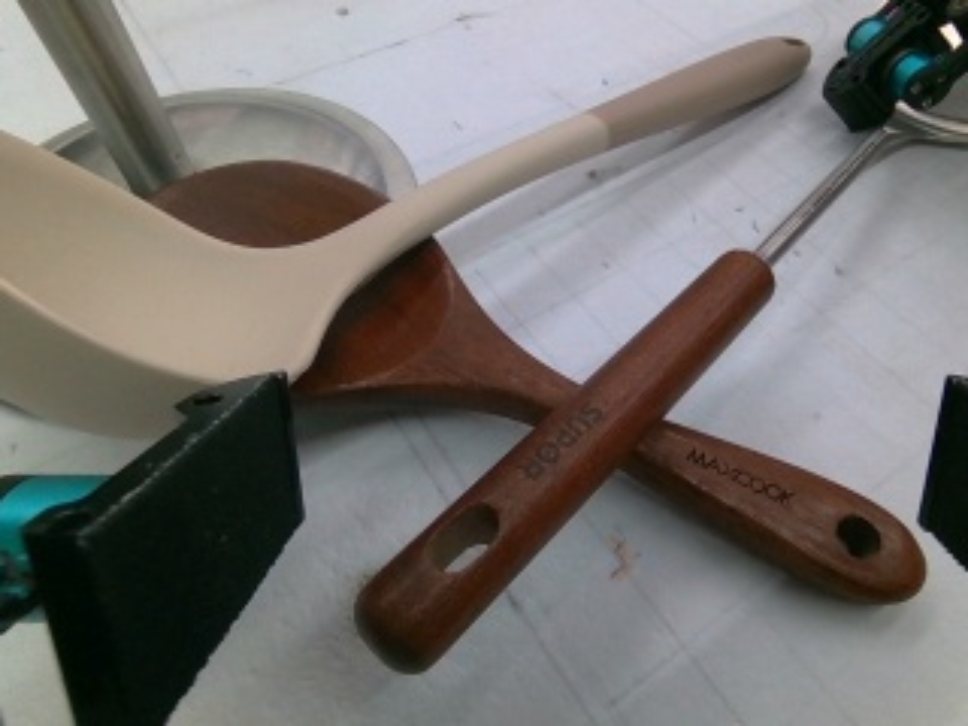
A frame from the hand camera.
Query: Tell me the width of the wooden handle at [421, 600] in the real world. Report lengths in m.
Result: Probably around 0.018 m.
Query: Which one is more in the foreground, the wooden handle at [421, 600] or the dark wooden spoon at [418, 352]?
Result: The wooden handle is closer to the camera.
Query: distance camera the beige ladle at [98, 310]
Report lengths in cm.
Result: That's 14.0 cm.
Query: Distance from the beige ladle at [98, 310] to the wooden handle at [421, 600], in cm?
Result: ~9.4 cm
